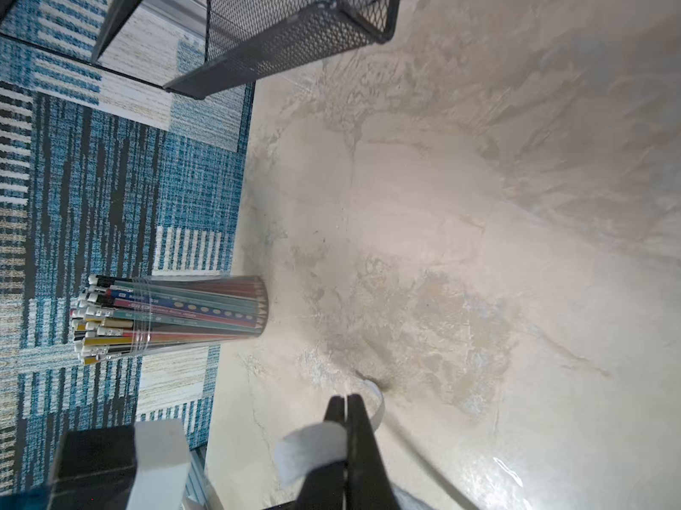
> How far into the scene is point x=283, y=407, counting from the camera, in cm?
35.9 centimetres
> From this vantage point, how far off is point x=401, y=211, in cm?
24.0 centimetres
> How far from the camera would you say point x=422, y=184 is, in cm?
22.6 centimetres
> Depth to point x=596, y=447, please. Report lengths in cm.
14.6 centimetres
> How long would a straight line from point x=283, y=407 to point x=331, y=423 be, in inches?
12.5 inches
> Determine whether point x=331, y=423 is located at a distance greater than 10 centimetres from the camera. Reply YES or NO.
NO
